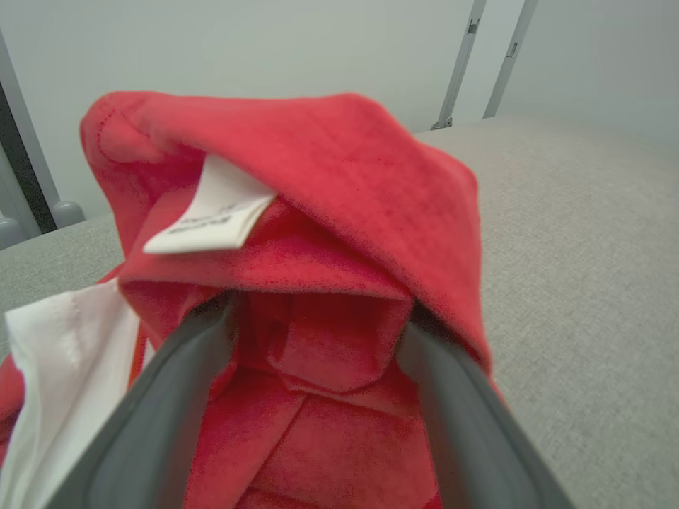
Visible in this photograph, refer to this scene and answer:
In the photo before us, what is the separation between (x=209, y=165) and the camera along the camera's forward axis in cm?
8.1

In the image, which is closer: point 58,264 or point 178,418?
point 178,418

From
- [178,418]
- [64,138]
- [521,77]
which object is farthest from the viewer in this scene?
[521,77]

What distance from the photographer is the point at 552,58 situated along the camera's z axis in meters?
0.831

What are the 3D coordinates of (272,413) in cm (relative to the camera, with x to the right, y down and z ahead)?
(-2.1, 4.9, 10.4)

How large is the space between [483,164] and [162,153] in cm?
42.6

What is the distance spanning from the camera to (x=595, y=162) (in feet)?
1.615

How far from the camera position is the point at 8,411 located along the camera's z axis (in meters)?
0.105

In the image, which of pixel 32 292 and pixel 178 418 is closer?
pixel 178 418

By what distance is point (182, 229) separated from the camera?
2.88 inches

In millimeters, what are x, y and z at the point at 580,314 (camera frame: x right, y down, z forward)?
(167, 42, 246)

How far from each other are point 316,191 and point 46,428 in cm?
9.7

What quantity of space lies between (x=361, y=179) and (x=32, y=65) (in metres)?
0.530

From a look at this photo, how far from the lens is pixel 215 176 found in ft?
0.262

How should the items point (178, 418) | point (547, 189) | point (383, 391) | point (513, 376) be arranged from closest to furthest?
point (178, 418) → point (383, 391) → point (513, 376) → point (547, 189)

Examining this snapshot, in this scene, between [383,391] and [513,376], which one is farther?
[513,376]

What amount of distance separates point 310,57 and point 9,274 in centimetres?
61.1

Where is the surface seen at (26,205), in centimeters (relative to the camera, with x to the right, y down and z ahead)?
(-45.5, -7.1, 46.0)

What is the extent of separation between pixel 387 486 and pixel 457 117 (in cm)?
116.2

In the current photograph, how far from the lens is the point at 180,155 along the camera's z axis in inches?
3.48

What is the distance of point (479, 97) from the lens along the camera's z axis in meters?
1.021

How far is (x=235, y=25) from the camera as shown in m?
0.527

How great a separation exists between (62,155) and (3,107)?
8.8 cm
